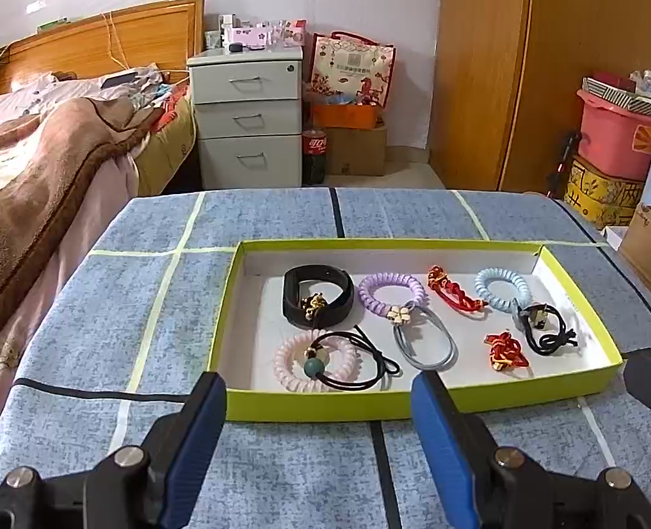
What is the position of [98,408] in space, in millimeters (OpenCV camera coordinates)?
(-145, 91, 209)

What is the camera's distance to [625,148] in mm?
812

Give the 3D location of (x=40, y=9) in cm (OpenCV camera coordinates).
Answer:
(-141.9, -130.2, 126.9)

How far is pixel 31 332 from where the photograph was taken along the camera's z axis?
437 millimetres

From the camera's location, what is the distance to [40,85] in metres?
1.303

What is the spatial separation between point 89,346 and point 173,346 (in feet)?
0.225

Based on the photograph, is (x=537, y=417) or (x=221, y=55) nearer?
(x=537, y=417)

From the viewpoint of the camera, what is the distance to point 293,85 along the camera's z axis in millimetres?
1231

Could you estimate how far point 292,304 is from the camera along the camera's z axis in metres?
0.273

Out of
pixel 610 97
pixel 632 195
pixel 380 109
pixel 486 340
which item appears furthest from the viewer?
pixel 380 109

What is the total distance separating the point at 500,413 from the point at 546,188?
110.1 centimetres

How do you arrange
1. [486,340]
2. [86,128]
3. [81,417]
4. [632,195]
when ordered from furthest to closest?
[632,195], [86,128], [486,340], [81,417]

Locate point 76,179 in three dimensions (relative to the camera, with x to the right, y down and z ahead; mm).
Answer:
(-464, -164, 619)

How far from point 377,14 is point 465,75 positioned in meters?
0.544

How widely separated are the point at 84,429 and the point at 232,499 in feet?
0.342

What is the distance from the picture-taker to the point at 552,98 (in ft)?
3.055

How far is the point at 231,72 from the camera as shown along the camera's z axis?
1180 millimetres

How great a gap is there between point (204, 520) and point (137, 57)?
1.809 m

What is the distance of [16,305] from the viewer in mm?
436

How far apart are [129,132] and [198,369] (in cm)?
99.5

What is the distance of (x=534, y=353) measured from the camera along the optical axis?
260mm

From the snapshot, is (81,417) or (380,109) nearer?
(81,417)

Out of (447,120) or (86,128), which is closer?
(86,128)
